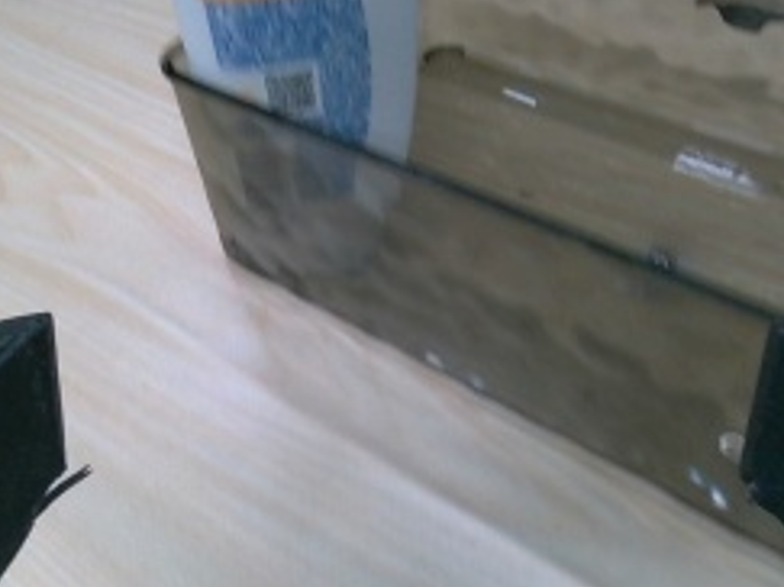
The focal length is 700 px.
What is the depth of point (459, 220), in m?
0.155
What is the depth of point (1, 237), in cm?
26.1
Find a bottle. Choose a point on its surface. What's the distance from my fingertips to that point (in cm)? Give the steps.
Where the fingertips would meet: pixel (386, 324), depth ~ 11.2 cm
Bottle: pixel (295, 8), depth ~ 16.5 cm
Forward = object depth - fingertip depth = 16.5 - 11.2 = 5.3 cm
Right of the fingertips ~ -1.7 cm
Down from the fingertips ~ -7.1 cm
Total distance = sqrt(forward**2 + right**2 + down**2) = sqrt(5.3**2 + (-1.7)**2 + (-7.1)**2) = 9.0 cm
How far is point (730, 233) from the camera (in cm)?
23.3
